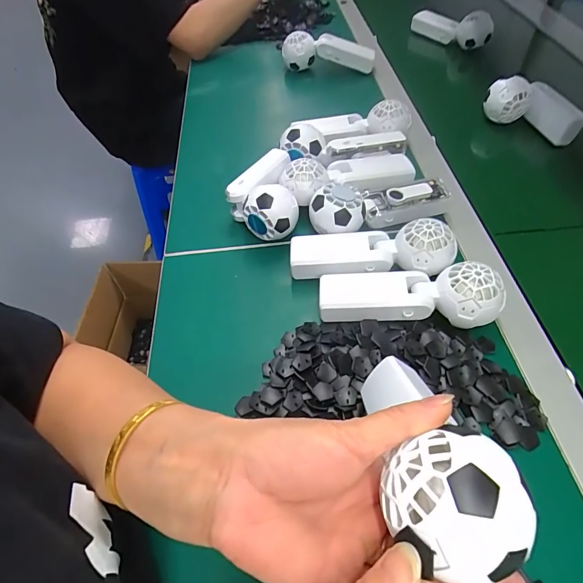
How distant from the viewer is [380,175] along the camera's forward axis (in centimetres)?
48.4

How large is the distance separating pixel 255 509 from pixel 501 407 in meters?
0.25

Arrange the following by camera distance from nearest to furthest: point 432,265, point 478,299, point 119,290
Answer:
point 478,299
point 432,265
point 119,290

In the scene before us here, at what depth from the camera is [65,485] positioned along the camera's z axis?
187mm

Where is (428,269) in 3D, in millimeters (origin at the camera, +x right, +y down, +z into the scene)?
(140, -22, 388)

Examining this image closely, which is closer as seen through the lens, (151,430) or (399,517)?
(399,517)

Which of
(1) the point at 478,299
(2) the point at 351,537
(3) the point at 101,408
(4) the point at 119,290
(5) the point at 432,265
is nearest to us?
(2) the point at 351,537

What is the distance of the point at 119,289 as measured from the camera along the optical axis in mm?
1058

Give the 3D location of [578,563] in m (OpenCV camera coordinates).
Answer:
(0.199, 0.188, 0.262)

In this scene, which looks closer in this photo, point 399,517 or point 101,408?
point 399,517

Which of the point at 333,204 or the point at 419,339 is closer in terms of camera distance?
the point at 419,339

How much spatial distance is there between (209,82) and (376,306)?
60.3 centimetres

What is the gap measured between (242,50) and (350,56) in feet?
0.89

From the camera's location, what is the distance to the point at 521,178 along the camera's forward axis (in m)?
0.61

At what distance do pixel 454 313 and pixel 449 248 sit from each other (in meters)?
0.07

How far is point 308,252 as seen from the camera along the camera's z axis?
405 millimetres

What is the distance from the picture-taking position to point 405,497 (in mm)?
160

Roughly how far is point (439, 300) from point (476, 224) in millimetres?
177

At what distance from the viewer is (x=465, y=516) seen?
14.7 centimetres

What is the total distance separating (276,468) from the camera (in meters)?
0.17

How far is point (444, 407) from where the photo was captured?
18.0cm

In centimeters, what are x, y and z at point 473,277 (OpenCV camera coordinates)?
(16.6, -1.3, 34.4)

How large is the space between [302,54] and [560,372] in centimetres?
66.5
